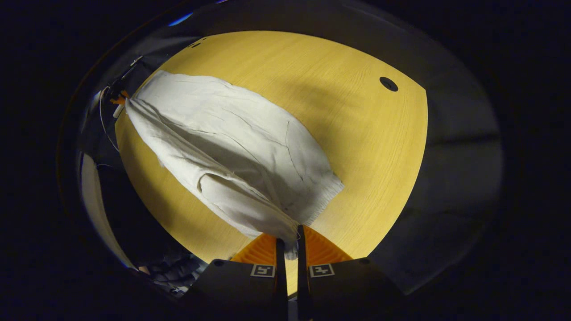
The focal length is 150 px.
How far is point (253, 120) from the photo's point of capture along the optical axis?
21.1 cm

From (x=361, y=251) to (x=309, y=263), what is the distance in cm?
20.2

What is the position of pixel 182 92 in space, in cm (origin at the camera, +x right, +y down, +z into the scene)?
(-23.7, -18.5, 22.0)

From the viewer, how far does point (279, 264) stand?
0.069m

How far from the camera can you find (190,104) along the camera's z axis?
0.213 meters

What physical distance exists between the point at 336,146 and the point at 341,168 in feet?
0.135

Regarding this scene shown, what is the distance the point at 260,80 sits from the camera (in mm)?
252

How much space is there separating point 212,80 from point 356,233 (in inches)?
17.34

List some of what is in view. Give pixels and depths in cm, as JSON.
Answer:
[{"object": "trousers", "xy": [241, 147], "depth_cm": 20.6}]

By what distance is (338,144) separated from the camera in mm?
222

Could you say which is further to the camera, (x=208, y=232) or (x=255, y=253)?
(x=208, y=232)

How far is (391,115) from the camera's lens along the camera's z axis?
0.743ft

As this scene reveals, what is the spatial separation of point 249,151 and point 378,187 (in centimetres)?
22.1

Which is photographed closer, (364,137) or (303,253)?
(303,253)

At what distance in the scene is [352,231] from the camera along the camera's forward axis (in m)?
0.195

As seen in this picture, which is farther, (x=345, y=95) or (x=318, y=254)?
(x=345, y=95)

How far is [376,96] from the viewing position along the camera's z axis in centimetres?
23.7

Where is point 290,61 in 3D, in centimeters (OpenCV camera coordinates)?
(1.0, -27.9, 26.0)
